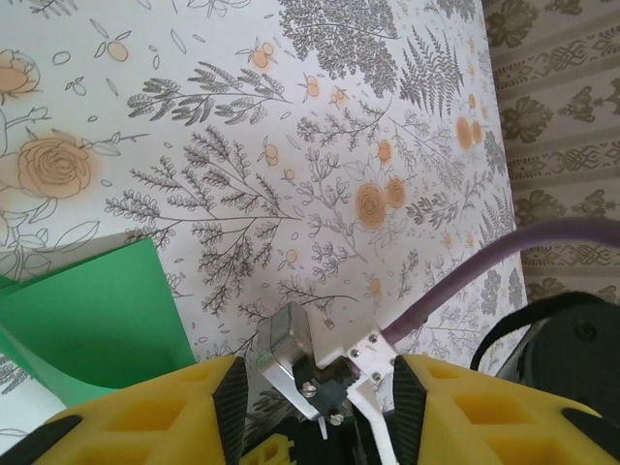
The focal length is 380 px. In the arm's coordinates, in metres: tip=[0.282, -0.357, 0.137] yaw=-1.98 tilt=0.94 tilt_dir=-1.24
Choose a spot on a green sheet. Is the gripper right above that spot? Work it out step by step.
Green sheet: at (93, 328)
Going straight down, the gripper lands at: (137, 329)
Gap right in the image ≈ -0.019 m
Gap up in the image ≈ 0.001 m
Image right, in the arm's axes = (cos(yaw), sin(yaw)) = (cos(-1.98), sin(-1.98)) = (-0.398, -0.917)
Image up, in the arm's axes = (-sin(yaw), cos(yaw)) = (0.917, -0.398)
Move = gap right × image right + gap up × image up = -0.019 × (-0.398, -0.917) + 0.001 × (0.917, -0.398) = (0.008, 0.017) m
Goal = tip + move = (0.282, -0.357) + (0.008, 0.017) = (0.290, -0.340) m
Distance to move = √(0.008² + 0.017²) = 0.019 m
Lined up (within 0.02 m)? 0.019 < 0.02, so yes
